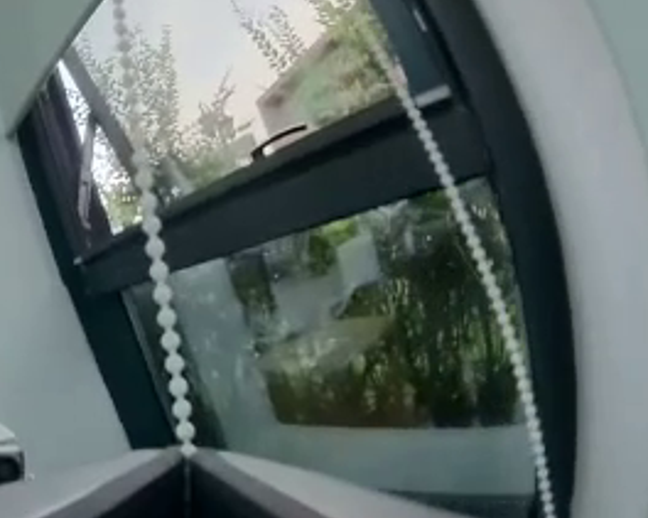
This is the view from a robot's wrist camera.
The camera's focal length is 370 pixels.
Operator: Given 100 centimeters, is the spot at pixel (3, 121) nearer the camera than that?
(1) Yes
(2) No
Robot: 1
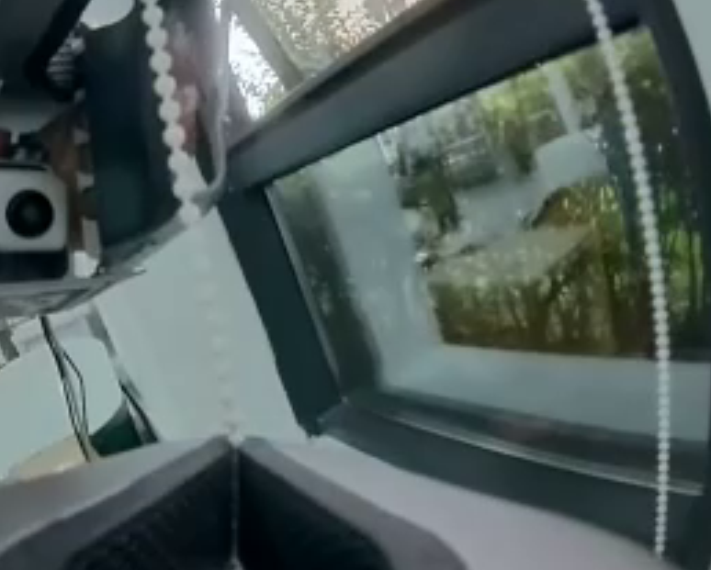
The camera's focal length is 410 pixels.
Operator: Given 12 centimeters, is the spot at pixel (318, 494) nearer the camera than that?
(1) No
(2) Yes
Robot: 2
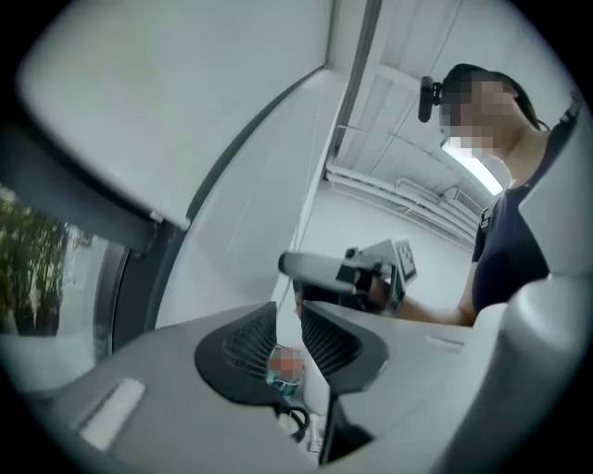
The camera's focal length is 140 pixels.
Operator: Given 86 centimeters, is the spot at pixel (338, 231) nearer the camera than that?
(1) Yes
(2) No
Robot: 2
